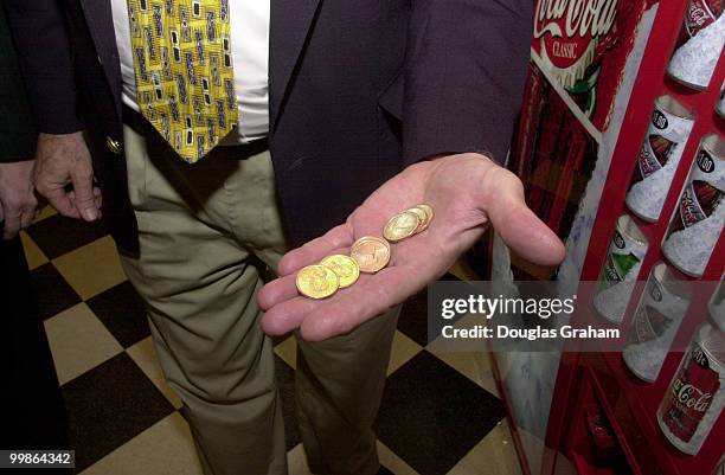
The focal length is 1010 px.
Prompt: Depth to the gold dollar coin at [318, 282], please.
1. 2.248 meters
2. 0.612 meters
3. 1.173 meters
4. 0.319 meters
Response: 2

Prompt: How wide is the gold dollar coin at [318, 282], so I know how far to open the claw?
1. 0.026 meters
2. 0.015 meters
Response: 1

